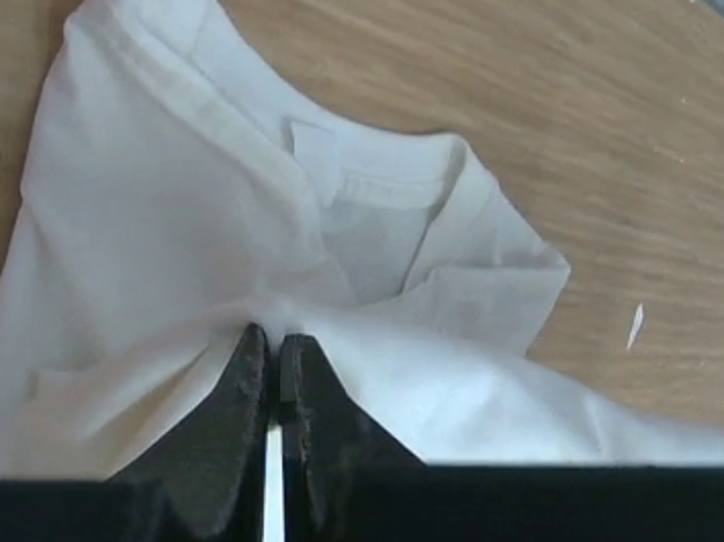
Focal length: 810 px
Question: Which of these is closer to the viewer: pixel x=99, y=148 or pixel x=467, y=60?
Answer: Pixel x=99, y=148.

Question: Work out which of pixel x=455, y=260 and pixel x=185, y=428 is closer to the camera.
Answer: Pixel x=185, y=428.

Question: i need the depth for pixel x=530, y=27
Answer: 0.357 m.

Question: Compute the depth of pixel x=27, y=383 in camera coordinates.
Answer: 0.221 m.

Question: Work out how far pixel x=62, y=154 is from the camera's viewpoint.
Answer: 0.215 m.

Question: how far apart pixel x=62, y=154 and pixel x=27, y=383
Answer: 0.066 m.

